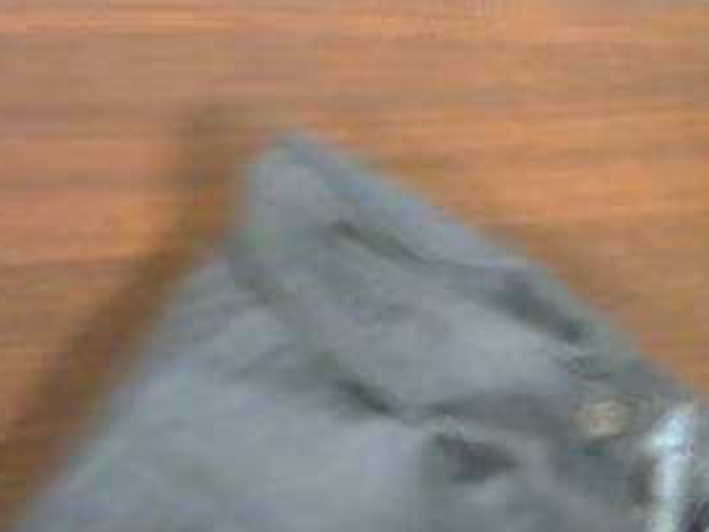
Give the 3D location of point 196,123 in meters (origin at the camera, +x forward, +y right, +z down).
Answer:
(0.452, -0.075, -0.069)

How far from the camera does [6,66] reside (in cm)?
45.2

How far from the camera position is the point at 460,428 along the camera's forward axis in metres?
0.355

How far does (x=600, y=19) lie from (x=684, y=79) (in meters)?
0.062

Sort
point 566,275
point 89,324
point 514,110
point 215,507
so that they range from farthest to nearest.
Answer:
point 514,110 > point 566,275 > point 89,324 > point 215,507

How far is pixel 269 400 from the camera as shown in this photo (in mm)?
357

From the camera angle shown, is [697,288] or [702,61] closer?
[697,288]

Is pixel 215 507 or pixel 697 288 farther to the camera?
pixel 697 288

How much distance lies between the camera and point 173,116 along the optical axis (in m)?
0.453

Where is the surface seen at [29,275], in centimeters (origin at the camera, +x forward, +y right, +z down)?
(41.4, -14.1, 0.5)

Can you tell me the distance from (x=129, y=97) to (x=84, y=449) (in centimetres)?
18.4

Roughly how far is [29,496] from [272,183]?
165 millimetres

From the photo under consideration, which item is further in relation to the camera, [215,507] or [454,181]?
[454,181]

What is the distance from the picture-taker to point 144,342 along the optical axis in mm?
369

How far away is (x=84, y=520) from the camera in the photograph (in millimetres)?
343

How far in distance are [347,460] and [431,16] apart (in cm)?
26.6

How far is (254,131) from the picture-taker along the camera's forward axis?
0.455 m

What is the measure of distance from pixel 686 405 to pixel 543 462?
0.075m

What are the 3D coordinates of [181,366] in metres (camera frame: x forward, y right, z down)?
(0.359, -0.068, 0.041)

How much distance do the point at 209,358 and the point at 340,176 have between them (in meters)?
0.097

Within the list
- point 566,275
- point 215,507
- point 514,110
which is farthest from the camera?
point 514,110

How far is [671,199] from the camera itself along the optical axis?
0.468 m

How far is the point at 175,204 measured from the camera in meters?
0.435
